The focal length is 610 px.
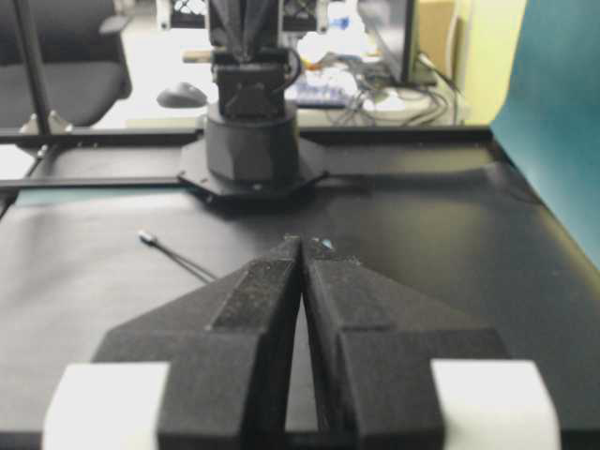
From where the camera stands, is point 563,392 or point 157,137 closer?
point 563,392

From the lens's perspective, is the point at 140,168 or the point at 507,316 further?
the point at 140,168

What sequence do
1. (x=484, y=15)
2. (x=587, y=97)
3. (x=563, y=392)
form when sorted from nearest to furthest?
(x=563, y=392) → (x=587, y=97) → (x=484, y=15)

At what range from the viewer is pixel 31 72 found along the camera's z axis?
84.2 cm

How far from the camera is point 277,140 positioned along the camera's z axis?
721 millimetres

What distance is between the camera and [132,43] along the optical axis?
3.036 meters

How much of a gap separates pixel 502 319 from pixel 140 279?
0.361 m

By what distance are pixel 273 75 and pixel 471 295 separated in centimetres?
31.0

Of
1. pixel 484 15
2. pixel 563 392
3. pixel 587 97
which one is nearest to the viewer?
pixel 563 392

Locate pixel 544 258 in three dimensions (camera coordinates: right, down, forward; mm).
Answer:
(268, 28, 660)

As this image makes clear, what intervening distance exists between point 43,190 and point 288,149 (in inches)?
12.56

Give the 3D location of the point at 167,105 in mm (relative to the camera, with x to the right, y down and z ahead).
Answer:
(-258, -252, 1206)

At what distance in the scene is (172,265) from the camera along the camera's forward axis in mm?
646

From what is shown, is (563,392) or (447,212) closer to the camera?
(563,392)

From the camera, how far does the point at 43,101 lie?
2.847ft

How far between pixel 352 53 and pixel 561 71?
815 mm

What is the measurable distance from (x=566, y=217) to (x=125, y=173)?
1.821 ft

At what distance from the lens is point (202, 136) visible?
0.888 m

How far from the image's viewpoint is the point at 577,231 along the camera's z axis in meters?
0.680

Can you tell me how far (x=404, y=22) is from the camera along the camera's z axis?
1067mm

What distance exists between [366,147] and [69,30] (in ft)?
4.995

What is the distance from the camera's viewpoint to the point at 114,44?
2071 millimetres

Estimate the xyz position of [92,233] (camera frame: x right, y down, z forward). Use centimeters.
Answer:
(-23.4, 0.2, 69.5)
